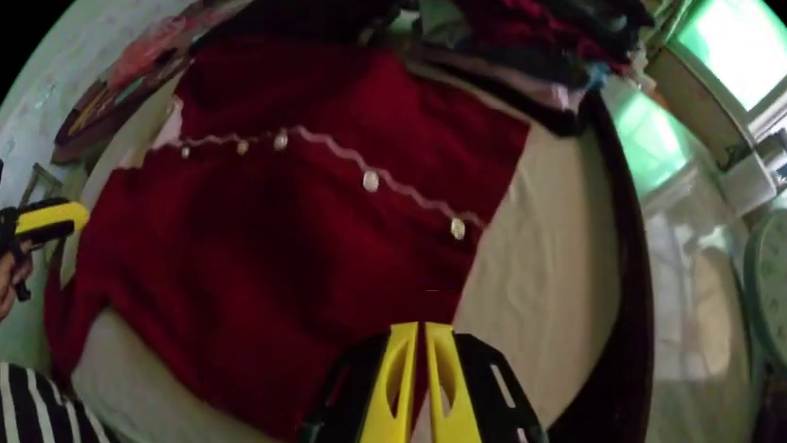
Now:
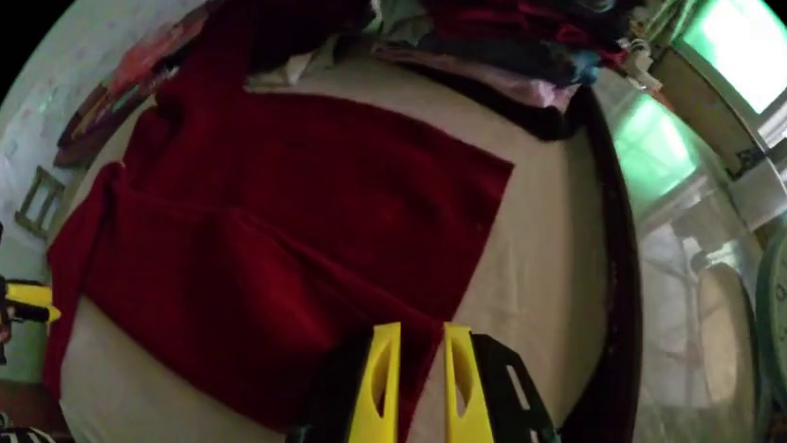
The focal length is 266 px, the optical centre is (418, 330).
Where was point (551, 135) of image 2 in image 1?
[566, 132]
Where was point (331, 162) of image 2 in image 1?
[384, 146]
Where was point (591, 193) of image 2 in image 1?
[601, 184]
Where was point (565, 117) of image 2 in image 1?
[578, 117]
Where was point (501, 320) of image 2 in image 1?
[539, 285]
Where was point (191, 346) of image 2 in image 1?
[250, 311]
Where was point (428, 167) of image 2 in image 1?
[470, 156]
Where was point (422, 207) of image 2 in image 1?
[470, 189]
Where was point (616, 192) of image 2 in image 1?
[623, 181]
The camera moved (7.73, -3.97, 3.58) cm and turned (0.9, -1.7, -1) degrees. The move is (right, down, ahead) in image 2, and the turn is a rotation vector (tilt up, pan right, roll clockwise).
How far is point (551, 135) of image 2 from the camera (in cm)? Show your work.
Same point in image 1: (566, 132)
Lens distortion: too large to triangulate
Estimated depth ≈ 34.0 cm
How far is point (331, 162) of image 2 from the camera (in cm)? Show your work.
Same point in image 1: (384, 146)
Lens distortion: too large to triangulate
Estimated depth ≈ 29.5 cm
